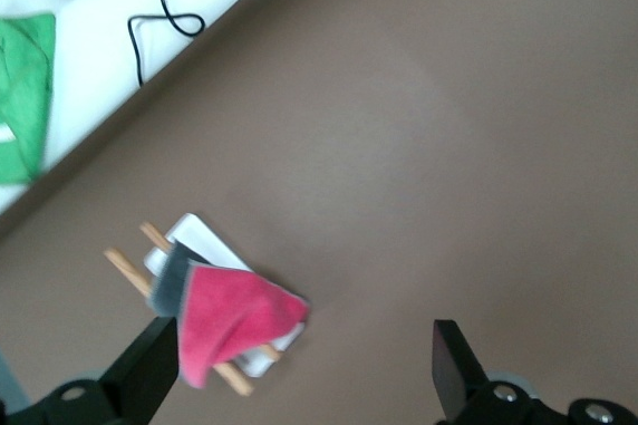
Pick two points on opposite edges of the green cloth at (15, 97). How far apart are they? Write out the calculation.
True size ≈ 27.6 cm
Endpoints: (15, 18), (15, 183)
Apparent size = 183 − 18 = 165 px
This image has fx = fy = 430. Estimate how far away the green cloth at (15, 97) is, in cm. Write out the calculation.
Depth = focal length × true size / apparent size = 430 × 27.6 / 165 = 71.9 cm
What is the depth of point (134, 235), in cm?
65.7
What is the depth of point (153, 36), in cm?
69.6
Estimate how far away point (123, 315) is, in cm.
64.4
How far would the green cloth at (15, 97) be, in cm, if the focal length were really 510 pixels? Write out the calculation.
Depth = focal length × true size / apparent size = 510 × 27.6 / 165 = 85.3 cm
